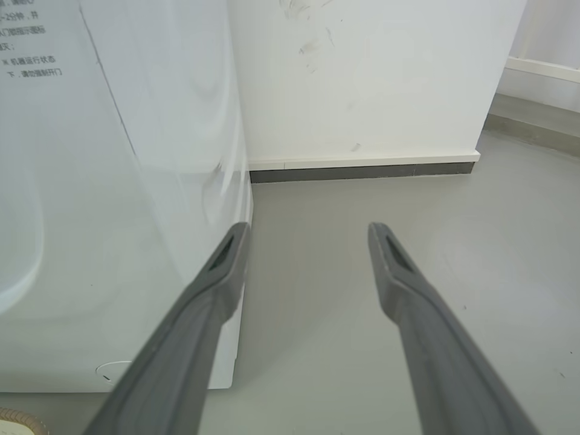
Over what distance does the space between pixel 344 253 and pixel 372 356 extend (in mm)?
239

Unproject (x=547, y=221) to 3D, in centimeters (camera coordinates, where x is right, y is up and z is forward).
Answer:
(67.3, -1.0, 72.9)

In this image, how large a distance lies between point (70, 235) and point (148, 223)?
6.3 cm

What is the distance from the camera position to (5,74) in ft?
0.517

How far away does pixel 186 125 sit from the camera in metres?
0.301

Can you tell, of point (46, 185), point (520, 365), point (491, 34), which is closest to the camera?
point (46, 185)

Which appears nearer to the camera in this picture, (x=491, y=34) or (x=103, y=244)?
(x=103, y=244)

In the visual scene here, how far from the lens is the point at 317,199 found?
32.87 inches

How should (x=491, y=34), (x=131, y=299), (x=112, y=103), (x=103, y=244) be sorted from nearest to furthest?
(x=112, y=103), (x=103, y=244), (x=131, y=299), (x=491, y=34)

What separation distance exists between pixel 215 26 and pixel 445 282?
2.111ft

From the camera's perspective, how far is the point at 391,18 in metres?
0.636

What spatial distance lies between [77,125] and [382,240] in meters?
0.187

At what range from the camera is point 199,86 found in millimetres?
356

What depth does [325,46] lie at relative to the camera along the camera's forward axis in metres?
0.677

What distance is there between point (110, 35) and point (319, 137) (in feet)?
2.242

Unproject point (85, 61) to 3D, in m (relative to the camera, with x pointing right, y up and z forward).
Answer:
(-0.108, 0.082, 0.157)

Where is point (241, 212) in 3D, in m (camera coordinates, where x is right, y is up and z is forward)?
(-0.101, 0.011, 0.629)

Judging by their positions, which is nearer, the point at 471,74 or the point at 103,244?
the point at 103,244

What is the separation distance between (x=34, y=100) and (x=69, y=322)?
0.805 feet

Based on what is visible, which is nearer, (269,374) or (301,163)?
(269,374)

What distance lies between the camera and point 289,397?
1.508ft

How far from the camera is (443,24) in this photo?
0.639m

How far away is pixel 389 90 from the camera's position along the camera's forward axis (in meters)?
0.733
